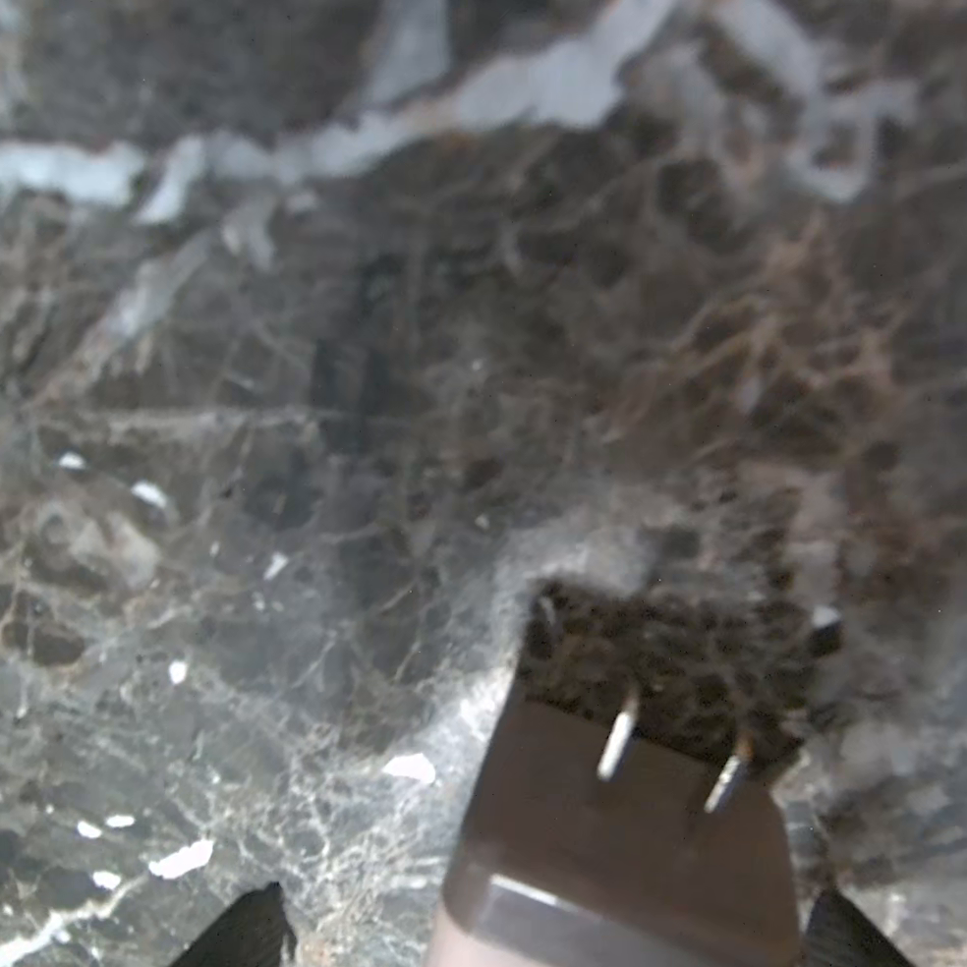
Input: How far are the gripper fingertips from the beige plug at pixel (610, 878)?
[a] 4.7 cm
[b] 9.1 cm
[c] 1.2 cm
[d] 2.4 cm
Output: d
